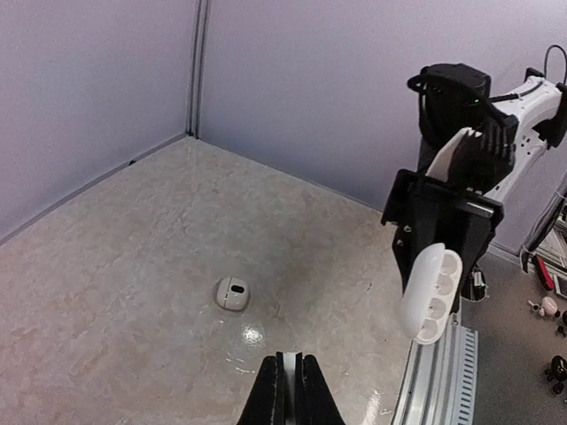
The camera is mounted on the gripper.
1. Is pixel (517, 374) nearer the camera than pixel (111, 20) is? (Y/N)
Y
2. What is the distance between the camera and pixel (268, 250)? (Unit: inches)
21.9 in
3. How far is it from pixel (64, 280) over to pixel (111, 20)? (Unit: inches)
20.5 in
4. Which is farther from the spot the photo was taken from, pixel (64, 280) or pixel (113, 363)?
Pixel (64, 280)
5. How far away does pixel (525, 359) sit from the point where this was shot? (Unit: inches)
16.3 in
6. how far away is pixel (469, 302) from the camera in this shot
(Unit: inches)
20.5 in
